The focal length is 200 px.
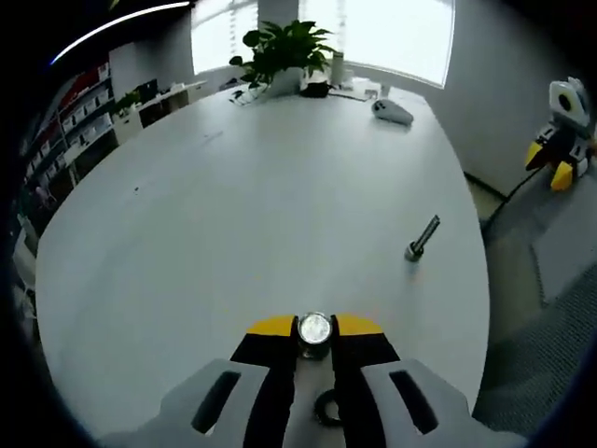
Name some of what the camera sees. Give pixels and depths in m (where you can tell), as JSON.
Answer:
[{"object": "white controller", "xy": [392, 111], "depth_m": 0.490}, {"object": "short upright metal stud", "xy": [315, 330]}, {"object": "white table", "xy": [233, 215], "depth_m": 0.235}, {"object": "washer", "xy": [327, 409]}, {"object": "potted plant", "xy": [283, 49]}]

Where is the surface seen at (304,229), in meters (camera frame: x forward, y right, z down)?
(0.224, -0.007, 0.002)

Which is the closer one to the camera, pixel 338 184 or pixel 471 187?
pixel 338 184

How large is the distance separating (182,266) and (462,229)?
376 mm

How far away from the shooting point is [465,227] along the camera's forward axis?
0.773 feet

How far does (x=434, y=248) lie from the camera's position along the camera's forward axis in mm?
210

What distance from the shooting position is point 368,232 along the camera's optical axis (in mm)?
224

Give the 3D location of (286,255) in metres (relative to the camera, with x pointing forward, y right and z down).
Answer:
(0.201, -0.025, 0.029)

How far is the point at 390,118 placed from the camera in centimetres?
50.3

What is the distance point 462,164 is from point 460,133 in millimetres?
389

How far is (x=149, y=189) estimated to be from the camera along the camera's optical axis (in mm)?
272

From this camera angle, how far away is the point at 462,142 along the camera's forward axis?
5.170 feet

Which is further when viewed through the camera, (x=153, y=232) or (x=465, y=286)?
(x=153, y=232)

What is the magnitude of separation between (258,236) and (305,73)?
82.9cm

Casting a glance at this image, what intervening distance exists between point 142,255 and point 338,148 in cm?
37.2

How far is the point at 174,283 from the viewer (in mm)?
170

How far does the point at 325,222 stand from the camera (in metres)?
0.231

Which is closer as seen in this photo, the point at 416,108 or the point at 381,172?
the point at 381,172
